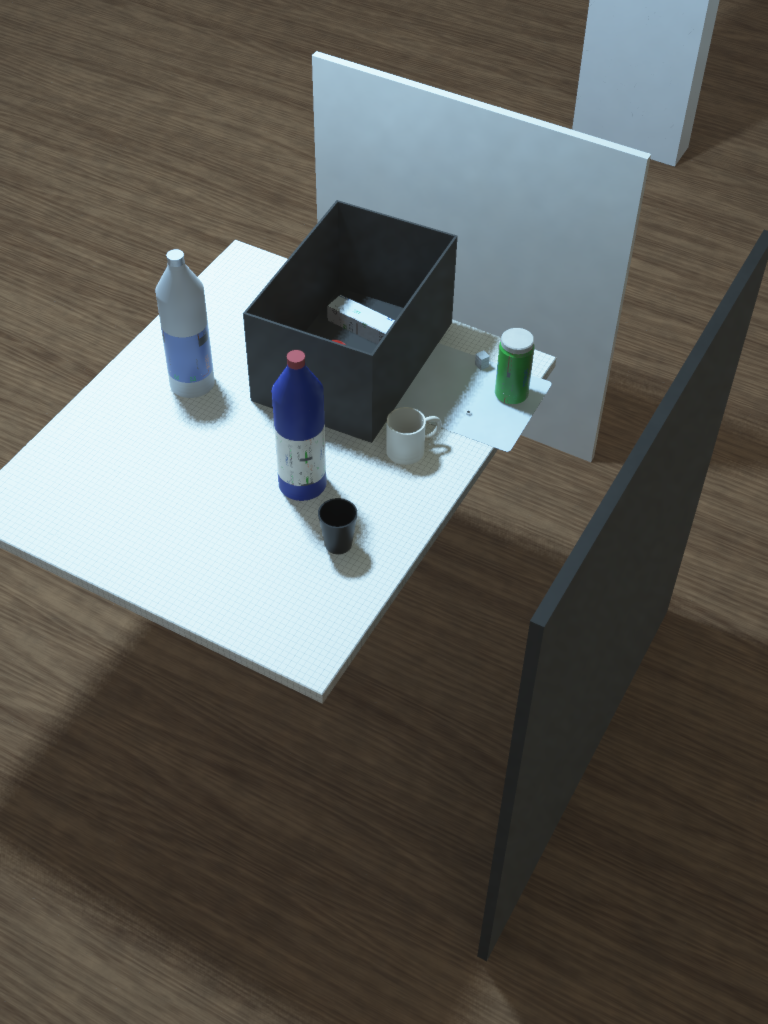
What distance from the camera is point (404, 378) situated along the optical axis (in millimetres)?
2556

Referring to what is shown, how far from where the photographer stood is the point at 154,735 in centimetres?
281.1

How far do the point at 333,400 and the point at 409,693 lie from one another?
2.455 ft

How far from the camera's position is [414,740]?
9.220 feet

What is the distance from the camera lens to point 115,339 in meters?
3.63

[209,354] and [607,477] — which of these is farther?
[607,477]

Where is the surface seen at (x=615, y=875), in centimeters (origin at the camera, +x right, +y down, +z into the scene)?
(45.4, 71.3, 261.5)

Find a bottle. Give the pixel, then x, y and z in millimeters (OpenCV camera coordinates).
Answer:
(299, 430), at (-144, -139, 2269)

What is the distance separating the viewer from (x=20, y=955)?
2.50 metres

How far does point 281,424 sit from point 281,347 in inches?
8.48

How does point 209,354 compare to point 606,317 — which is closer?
point 209,354

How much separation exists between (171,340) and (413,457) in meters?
0.50

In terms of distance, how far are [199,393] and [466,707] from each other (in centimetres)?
89.0

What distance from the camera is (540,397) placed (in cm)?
258.7

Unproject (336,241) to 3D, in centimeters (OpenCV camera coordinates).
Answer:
(-9.6, -54.7, 269.4)

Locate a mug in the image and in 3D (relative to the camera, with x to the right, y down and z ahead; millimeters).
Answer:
(408, 435), at (44, -138, 2409)

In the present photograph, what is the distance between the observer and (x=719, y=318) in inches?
82.50

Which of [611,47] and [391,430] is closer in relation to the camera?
[391,430]

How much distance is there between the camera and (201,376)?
254.5cm
